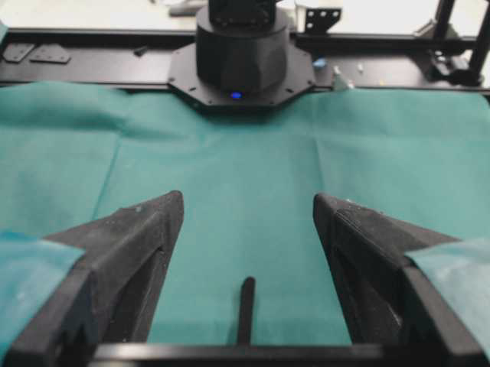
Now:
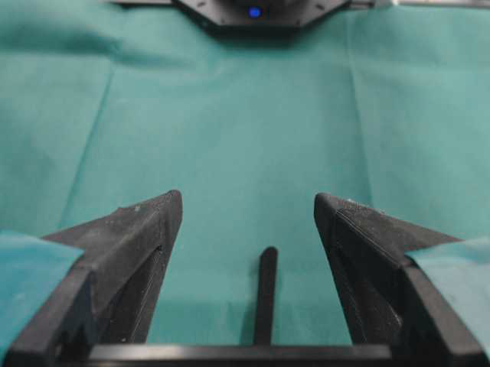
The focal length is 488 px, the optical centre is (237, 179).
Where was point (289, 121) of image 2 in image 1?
[265, 181]
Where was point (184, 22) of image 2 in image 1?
[178, 104]
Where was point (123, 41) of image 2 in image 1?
[128, 119]
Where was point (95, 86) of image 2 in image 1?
[104, 155]
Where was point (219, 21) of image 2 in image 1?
[207, 102]
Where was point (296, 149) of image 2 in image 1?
[271, 203]
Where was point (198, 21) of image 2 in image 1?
[190, 104]
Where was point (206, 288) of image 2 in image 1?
[197, 311]
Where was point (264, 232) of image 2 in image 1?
[244, 267]
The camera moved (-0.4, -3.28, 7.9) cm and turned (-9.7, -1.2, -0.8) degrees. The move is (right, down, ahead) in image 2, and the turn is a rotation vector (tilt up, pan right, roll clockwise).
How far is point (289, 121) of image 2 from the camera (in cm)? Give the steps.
Match in image 1: (265, 181)
Lens distortion: small
Without the rotation = (265, 181) rotated by (9.7, 1.2, 0.8) degrees = (276, 98)
Parallax in y = 98 - 121 = -23 px
Pixels from centre = 98 - 179 = -81 px
Depth = (focal length × move down - pixels from centre × move ahead) / parallax = (488 × (-3.28) - (-81) × 7.9) / (-23) = (-1600.64 - (-639.9)) / (-23) = -960.74 / (-23) = 41.8 cm
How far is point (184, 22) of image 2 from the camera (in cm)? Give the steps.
Match in image 1: (178, 104)
Lens distortion: small
Without the rotation = (178, 104) rotated by (9.7, 1.2, 0.8) degrees = (188, 16)
Parallax in y = 16 - 22 = -6 px, too small to triangulate
Estimated depth ≈ 47.4 cm
